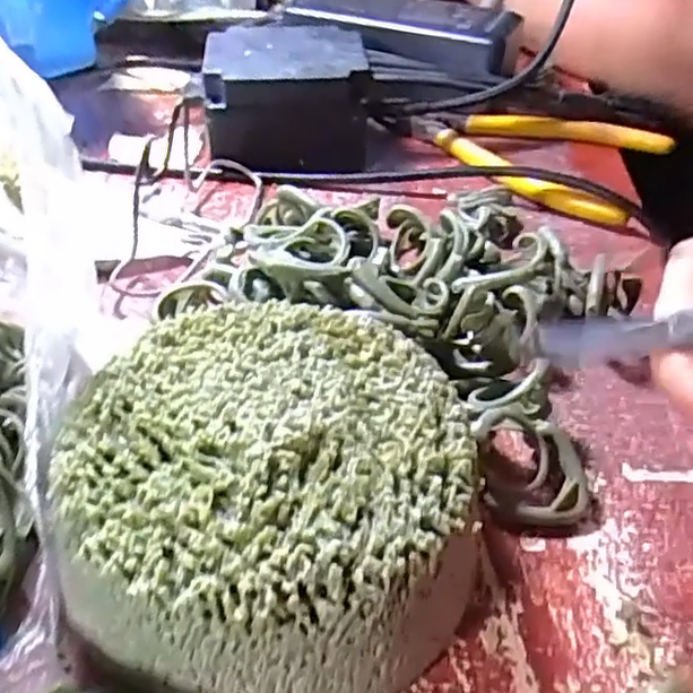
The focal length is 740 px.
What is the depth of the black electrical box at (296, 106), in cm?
37.6
